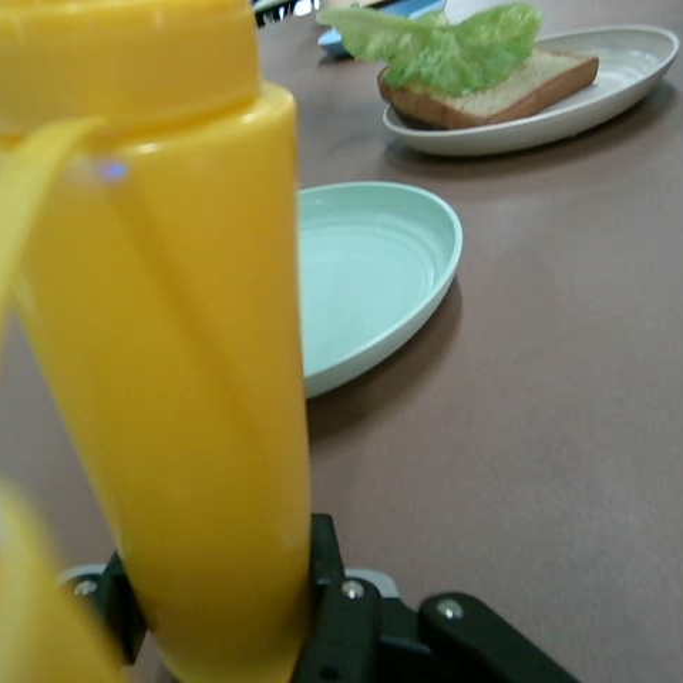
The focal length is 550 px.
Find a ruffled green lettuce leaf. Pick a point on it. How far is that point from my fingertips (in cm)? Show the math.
Where the fingertips would meet: at (237, 544), depth: about 16.4 cm
Ruffled green lettuce leaf: at (464, 57), depth: about 41.0 cm
Ahead = object depth - fingertip depth = 41.0 - 16.4 = 24.6 cm
Right of the fingertips: about 15.4 cm
Down from the fingertips: about -27.4 cm
Straight-line distance = sqrt(ahead^2 + right^2 + down^2) = sqrt(24.6^2 + 15.4^2 + (-27.4)^2) = 39.9 cm
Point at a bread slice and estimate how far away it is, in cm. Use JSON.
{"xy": [549, 77], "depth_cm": 38.7}
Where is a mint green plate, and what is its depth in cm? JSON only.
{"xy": [379, 242], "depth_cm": 31.3}
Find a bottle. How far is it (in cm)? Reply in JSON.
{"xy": [158, 285], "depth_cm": 6.6}
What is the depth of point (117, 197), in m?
0.060
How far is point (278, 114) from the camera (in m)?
0.068
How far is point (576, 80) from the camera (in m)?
0.392
